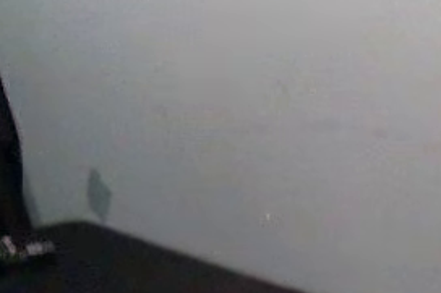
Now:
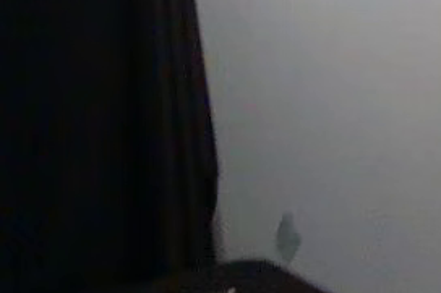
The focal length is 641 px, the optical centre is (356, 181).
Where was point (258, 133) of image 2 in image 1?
[51, 93]
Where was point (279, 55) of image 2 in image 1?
[58, 10]
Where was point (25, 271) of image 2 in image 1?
out of view
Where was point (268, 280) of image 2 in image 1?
[83, 239]
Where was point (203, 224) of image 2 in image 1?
[11, 194]
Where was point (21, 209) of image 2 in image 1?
out of view
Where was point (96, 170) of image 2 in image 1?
out of view
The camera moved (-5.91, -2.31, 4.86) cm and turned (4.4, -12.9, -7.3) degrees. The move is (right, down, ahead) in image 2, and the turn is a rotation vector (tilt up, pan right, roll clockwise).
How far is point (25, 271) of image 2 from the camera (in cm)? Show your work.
In image 1: out of view, so can't triangulate
Estimated depth ≈ 95.2 cm
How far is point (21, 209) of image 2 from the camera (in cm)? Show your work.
In image 1: out of view, so can't triangulate
Estimated depth ≈ 93.4 cm
